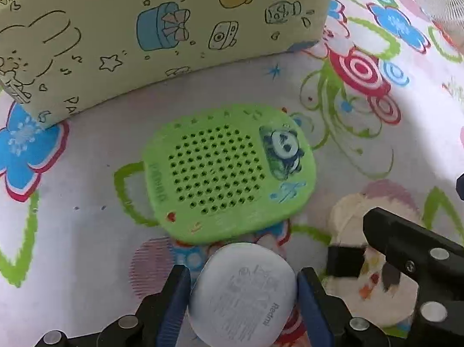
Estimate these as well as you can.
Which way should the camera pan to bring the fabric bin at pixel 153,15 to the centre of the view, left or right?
left
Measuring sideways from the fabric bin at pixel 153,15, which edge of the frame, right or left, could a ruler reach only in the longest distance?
right
